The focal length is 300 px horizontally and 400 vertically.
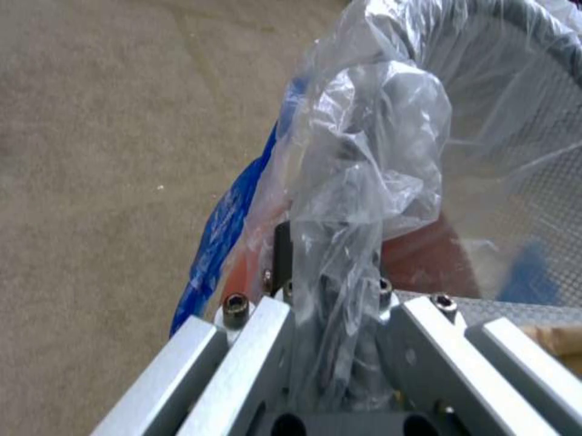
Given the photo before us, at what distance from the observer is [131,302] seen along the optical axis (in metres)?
0.426

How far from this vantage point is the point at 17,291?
37.8cm

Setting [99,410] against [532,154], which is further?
[99,410]

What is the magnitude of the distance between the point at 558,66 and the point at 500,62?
26mm

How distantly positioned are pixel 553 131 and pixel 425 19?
102 millimetres

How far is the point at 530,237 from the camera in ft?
0.655

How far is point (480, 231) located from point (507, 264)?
1.04 inches

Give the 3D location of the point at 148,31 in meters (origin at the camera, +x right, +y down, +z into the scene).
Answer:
(-0.406, -0.399, 0.834)

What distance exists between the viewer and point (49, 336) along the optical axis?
0.366 metres

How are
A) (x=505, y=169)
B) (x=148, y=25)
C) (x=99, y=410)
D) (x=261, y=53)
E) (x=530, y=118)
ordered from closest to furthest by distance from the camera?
1. (x=530, y=118)
2. (x=505, y=169)
3. (x=99, y=410)
4. (x=148, y=25)
5. (x=261, y=53)

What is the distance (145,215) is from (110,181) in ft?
0.270

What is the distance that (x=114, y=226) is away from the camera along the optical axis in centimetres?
47.9

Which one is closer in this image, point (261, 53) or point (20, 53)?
point (20, 53)

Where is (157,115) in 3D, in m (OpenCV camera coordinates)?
(-0.301, -0.172, 0.660)

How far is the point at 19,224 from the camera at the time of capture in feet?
1.383

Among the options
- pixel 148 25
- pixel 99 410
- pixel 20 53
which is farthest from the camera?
pixel 148 25

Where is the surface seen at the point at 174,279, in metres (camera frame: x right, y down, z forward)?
(-0.187, 0.074, 0.472)

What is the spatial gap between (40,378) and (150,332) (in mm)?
121

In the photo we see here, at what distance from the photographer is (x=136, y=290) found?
0.438m

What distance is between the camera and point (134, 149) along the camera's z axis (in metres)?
0.581

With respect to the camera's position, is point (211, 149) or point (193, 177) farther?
point (211, 149)

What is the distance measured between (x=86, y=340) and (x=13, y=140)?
1.032ft

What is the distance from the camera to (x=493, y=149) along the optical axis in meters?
0.182
